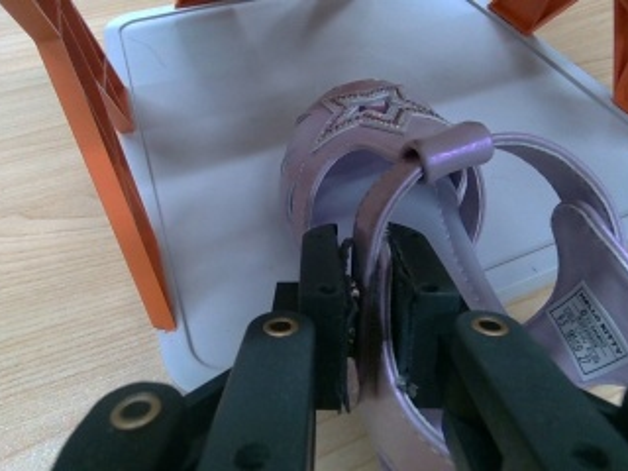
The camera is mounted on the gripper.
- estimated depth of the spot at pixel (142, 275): 14 centimeters
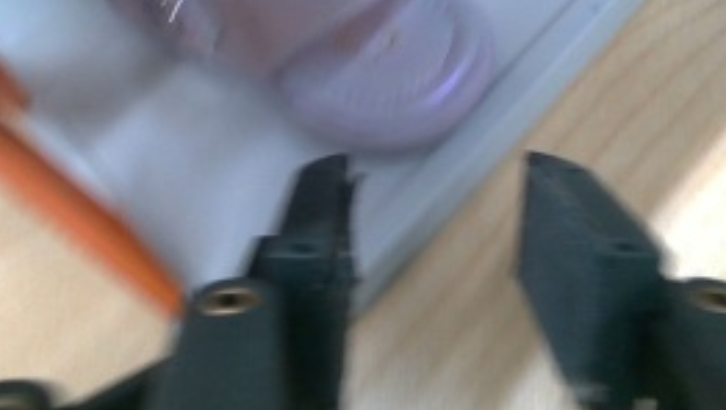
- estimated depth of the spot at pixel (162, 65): 20 centimeters
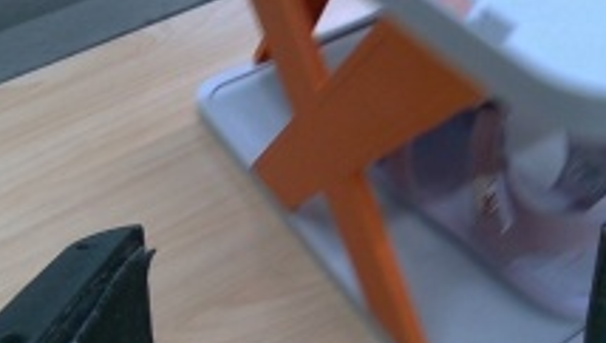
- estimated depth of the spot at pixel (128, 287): 9 centimeters
